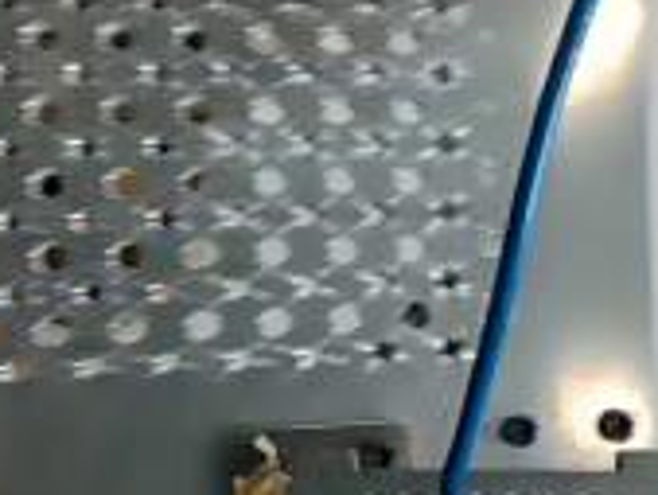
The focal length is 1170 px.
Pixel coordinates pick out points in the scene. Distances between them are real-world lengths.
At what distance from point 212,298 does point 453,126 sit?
8.5 cm

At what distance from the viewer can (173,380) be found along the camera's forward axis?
332mm

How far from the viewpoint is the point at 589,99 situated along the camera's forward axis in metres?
0.35

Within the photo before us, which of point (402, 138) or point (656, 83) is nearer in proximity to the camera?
point (402, 138)

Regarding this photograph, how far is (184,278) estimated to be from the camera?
0.34 metres

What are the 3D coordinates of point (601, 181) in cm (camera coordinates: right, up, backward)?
(8.1, 2.0, -34.5)

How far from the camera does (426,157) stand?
343mm

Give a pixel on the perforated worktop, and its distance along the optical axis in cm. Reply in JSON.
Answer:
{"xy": [29, 150], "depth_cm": 33.6}

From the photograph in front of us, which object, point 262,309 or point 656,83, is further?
point 656,83

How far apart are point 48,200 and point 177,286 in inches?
1.61

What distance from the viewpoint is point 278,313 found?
33.6 centimetres

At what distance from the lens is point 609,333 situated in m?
0.34

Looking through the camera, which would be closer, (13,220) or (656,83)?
(13,220)

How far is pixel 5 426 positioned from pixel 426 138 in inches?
5.57

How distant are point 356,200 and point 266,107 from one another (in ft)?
0.12

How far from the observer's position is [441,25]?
34.7cm

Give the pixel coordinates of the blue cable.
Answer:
[523,208]

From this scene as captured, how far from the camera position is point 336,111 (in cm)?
34.4

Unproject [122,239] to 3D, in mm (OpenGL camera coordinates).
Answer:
(-57, 2, -335)
